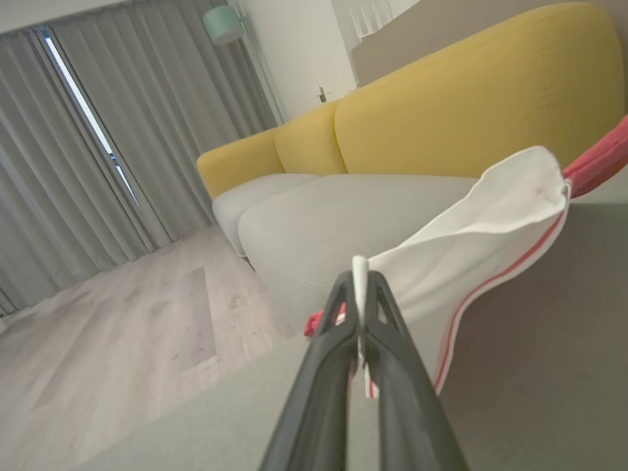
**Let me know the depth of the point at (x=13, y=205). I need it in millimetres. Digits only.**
3049

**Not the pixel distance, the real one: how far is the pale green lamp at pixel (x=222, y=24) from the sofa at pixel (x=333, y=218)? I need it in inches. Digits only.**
104.3

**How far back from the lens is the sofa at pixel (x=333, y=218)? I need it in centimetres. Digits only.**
84.2

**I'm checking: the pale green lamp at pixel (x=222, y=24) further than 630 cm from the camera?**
No.

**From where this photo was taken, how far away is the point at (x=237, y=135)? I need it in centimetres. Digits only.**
350.9

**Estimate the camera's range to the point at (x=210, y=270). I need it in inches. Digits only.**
84.0

